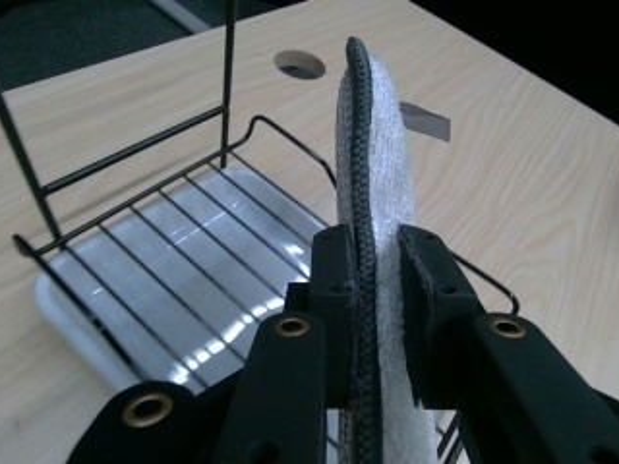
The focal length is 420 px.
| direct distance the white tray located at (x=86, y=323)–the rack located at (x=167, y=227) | 6.9 centimetres. |
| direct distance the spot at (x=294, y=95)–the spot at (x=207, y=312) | 22.4 centimetres. |
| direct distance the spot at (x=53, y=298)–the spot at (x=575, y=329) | 30.8 centimetres. |
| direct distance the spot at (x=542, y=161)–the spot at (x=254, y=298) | 32.0 centimetres. |
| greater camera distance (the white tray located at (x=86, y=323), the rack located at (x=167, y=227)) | The rack. |
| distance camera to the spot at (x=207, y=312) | 21.7 centimetres. |
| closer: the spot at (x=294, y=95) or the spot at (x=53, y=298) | The spot at (x=53, y=298). |
